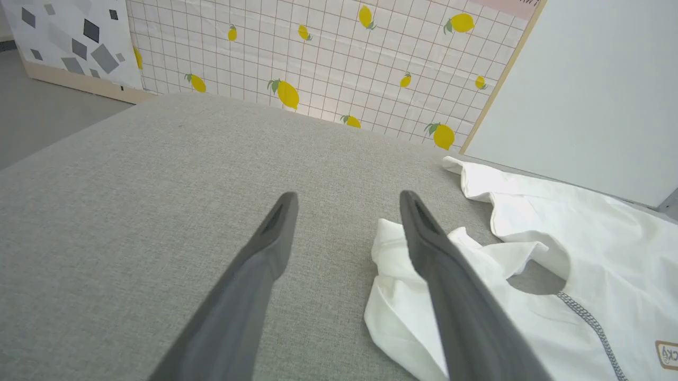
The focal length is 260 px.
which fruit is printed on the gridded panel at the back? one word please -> lemons
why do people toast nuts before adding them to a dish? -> toasting brings out a deeper flavour and makes them crunchier.
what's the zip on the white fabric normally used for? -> it's used to fasten and unfasten two edges of fabric.
Calculate the distance from the point at column 237, row 85 to the pale panel at column 599, row 80. -> Approx. 1309 millimetres
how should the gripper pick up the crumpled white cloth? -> pinch a raised fold gently and lift slowly so the fabric doesn't snag or slip.
